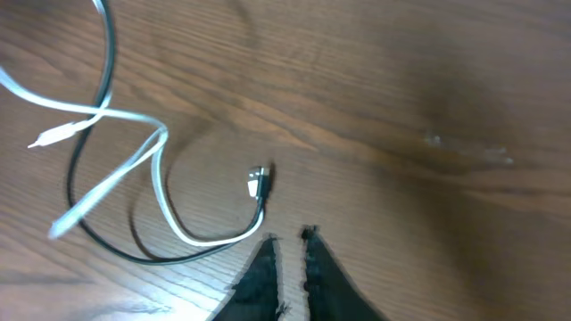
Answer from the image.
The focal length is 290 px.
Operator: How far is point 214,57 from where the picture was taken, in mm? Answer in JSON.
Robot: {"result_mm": 309}
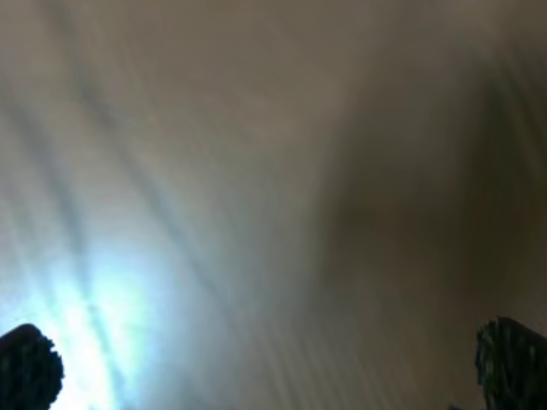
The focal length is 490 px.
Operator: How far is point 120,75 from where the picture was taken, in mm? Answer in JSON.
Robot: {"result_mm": 260}
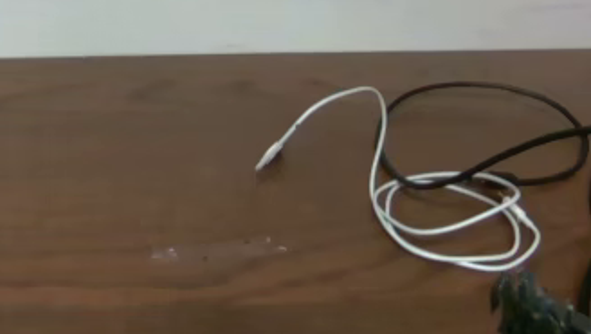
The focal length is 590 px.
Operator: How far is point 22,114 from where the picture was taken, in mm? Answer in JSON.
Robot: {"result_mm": 468}
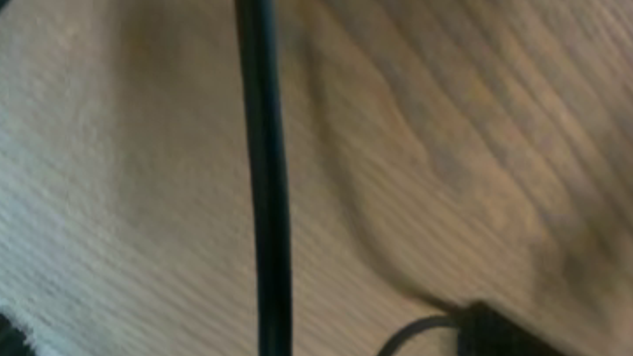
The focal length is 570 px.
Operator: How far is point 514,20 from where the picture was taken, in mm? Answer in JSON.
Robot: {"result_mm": 215}
